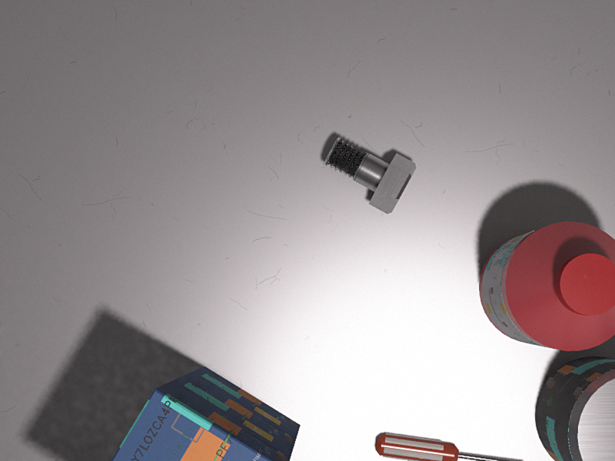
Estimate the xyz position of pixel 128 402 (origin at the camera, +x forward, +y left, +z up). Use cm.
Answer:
(71.2, 11.2, -10.8)

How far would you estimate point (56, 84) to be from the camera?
727 mm

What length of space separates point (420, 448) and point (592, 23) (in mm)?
288

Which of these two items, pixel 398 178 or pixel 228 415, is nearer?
pixel 228 415

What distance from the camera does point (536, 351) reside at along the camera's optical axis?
708 mm

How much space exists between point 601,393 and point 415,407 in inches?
5.64

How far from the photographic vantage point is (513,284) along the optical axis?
594 millimetres

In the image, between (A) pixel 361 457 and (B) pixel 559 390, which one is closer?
(B) pixel 559 390

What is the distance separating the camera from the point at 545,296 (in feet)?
1.885

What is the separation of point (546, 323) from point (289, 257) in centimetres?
19.1

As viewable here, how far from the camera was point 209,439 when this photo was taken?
1.690 ft

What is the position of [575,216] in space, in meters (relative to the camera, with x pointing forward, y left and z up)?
(0.713, -0.168, 0.009)

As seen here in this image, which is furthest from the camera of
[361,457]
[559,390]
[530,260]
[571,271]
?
[361,457]

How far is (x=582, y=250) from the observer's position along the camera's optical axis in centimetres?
57.5

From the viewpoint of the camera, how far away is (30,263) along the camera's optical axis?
2.361 ft

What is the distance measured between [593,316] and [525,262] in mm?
45

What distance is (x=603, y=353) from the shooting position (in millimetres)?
707
